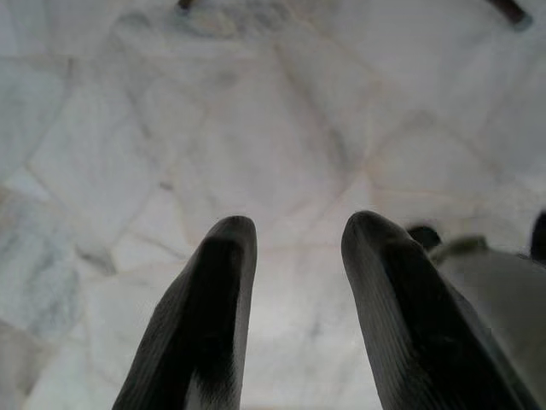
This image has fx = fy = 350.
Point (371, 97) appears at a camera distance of 632 mm.
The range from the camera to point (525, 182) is 572 mm.
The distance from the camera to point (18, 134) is 869 mm.
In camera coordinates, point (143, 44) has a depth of 785 mm.
